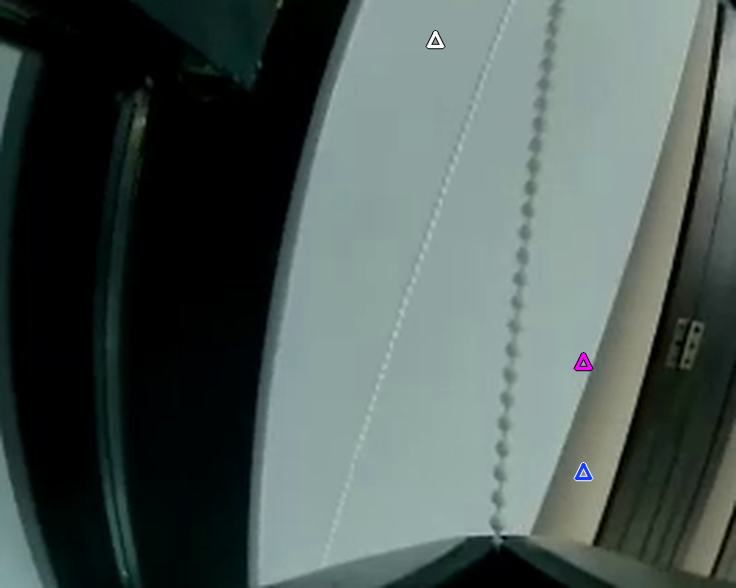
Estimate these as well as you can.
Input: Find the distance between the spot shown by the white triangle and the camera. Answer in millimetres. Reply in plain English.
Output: The camera sees the spot shown by the white triangle at a depth of 259 mm.
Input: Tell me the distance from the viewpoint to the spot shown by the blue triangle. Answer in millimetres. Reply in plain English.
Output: The estimated depth of the spot shown by the blue triangle from the camera is 375 mm.
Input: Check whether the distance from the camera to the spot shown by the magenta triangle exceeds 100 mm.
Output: Yes
